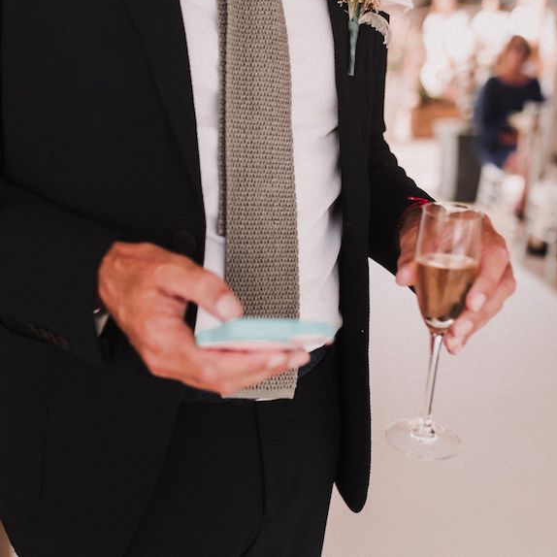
Prompt: Is the champagne flute less than 200 centimeters from the camera? (yes/no)
Response: yes

Prompt: What distance is there between the champagne flute at 440,311 and pixel 489,247? Tell me briefly.
Response: A string stretched from the champagne flute at 440,311 to pixel 489,247 would measure 7.8 centimeters.

Prompt: If I drew a straight line from pixel 309,409 to pixel 206,427, how long would it be? Tell me briefly.
Response: Pixel 309,409 and pixel 206,427 are 9.1 centimeters apart.

